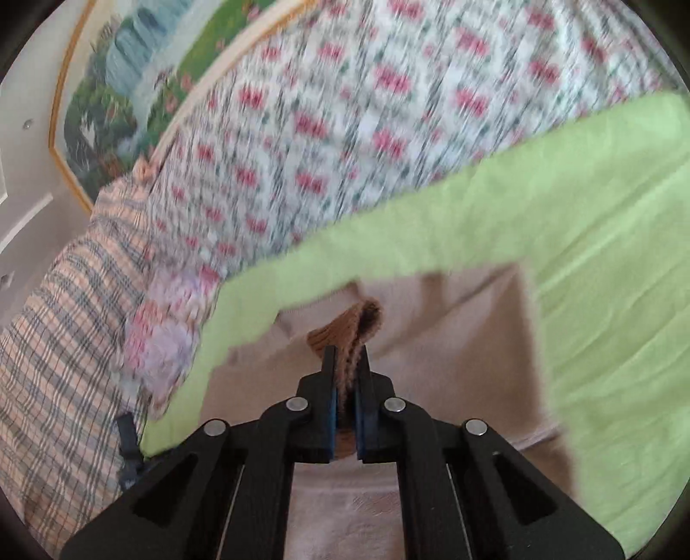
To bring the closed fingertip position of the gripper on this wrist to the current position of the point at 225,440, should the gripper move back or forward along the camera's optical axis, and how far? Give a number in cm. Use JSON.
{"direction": "back", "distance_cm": 6.8}

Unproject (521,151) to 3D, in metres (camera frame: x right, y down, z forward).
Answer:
(0.245, -0.182, 0.268)

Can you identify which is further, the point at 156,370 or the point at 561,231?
the point at 156,370

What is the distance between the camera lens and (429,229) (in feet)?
1.092

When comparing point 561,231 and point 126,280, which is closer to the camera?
point 561,231

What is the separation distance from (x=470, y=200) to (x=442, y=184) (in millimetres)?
54

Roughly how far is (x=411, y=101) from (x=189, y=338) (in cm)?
70.7

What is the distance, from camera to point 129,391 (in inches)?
20.10

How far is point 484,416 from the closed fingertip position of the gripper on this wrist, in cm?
12.7

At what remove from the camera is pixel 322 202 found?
446 mm

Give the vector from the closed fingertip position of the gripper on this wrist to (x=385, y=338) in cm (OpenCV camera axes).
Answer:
(4.7, 2.4, 16.1)

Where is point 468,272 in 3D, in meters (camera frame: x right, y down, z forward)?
(0.134, -0.013, 0.260)

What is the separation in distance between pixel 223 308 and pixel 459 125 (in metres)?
0.608

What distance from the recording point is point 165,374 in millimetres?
539

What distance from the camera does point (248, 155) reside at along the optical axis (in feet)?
1.295

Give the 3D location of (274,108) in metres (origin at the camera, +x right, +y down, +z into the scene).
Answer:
(-0.106, -0.277, 0.342)

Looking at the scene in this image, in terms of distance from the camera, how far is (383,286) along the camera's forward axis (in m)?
0.325

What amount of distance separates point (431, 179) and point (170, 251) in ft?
2.263

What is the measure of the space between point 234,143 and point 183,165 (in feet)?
0.546

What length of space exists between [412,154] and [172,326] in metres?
0.669

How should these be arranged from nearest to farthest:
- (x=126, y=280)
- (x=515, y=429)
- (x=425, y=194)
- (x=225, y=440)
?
(x=225, y=440), (x=515, y=429), (x=425, y=194), (x=126, y=280)

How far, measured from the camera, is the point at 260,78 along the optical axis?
12.59 inches

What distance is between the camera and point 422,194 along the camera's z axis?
35.5 centimetres

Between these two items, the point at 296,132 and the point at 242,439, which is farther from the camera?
the point at 296,132

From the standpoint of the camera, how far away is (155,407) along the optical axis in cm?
50.3

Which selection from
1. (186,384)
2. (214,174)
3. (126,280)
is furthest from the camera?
(126,280)

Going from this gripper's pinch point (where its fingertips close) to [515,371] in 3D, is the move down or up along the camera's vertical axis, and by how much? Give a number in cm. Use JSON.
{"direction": "down", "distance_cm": 3.1}
